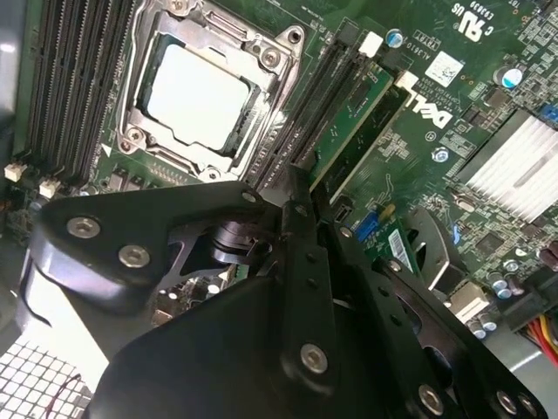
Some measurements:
Operator: What distance is the point at (330, 23) from the camera at?
Options: 0.318 metres | 0.660 metres | 0.153 metres | 0.074 metres
Robot: 0.153 metres
Operator: What distance is the point at (146, 186) from the camera at?
Options: 0.343 metres | 0.206 metres
Robot: 0.206 metres
Operator: What distance is the point at (500, 236) from the camera at?
Options: 0.320 metres | 0.517 metres | 0.122 metres | 0.198 metres
Robot: 0.198 metres
